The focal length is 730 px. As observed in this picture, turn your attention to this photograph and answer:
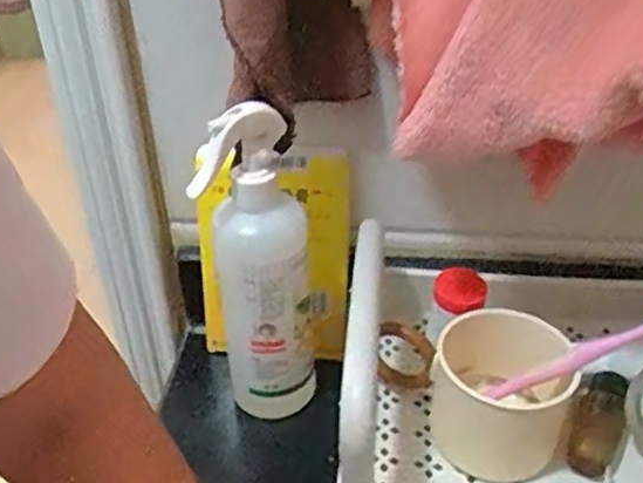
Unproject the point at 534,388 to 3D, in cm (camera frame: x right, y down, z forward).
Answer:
(14.0, 9.7, 48.4)

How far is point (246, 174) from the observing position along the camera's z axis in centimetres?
46.3

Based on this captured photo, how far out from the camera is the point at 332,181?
560 mm

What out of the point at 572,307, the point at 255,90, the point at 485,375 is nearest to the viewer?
the point at 255,90

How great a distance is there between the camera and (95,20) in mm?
509

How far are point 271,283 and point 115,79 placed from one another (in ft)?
0.630

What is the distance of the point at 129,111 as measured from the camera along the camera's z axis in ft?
1.800

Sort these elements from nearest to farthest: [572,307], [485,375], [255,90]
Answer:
[255,90] → [485,375] → [572,307]

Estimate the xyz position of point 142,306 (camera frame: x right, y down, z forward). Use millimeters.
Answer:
(-164, 59, 665)

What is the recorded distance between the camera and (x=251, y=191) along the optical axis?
471 millimetres

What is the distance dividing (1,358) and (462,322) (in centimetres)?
31.3

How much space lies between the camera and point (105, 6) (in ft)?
1.651

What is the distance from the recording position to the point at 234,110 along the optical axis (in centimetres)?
44.9

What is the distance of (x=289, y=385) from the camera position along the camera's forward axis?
1.808ft

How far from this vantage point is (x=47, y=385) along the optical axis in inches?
14.31

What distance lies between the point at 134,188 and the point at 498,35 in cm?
32.1

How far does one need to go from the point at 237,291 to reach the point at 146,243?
0.145 m

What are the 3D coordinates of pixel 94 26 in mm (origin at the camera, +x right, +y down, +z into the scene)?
(-161, -152, 512)

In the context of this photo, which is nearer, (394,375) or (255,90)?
(255,90)

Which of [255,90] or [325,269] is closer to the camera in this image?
[255,90]

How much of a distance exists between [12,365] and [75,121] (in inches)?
11.87

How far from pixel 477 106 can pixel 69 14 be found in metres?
0.296
